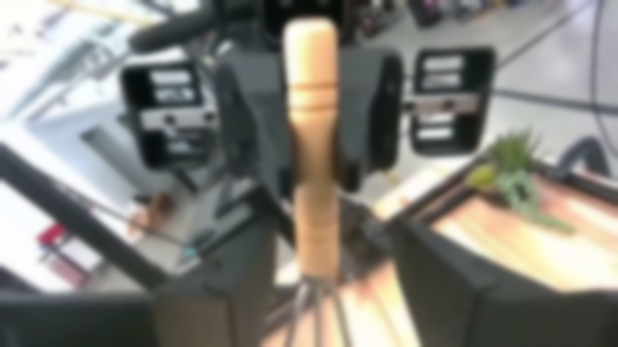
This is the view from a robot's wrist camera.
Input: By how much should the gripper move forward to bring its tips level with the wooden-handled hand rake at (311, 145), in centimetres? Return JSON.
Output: {"estimate_cm": 0.9}
